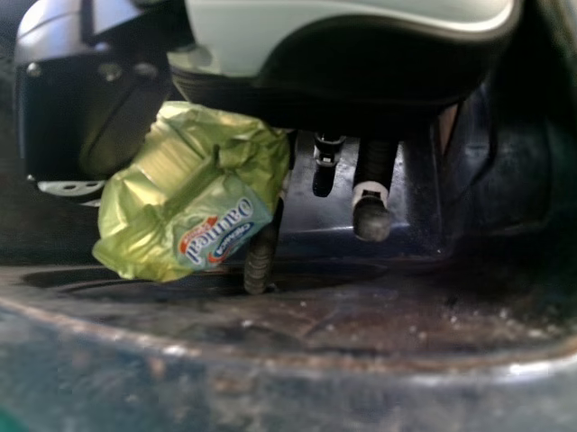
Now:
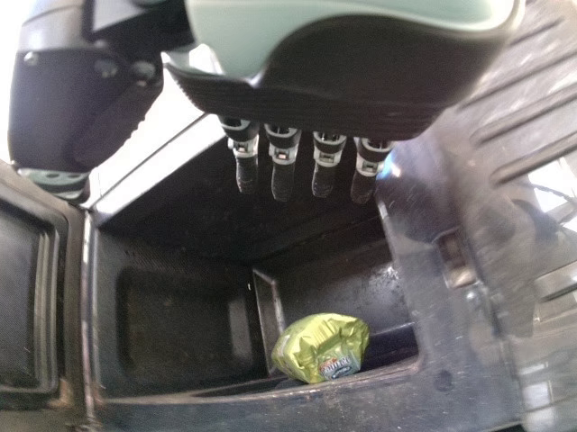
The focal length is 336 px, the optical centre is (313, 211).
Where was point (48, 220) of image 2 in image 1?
out of view
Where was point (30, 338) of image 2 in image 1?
out of view
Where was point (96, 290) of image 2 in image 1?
out of view
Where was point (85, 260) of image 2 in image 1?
out of view
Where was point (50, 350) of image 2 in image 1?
out of view
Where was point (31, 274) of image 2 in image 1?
out of view
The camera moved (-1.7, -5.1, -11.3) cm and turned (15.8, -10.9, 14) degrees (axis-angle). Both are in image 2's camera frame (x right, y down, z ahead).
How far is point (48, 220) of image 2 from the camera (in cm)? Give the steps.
Same point in image 1: out of view, so can't triangulate
Depth by eye ≈ 27.2 cm
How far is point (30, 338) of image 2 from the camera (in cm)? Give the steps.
Same point in image 1: out of view, so can't triangulate
Depth by eye ≈ 22.8 cm
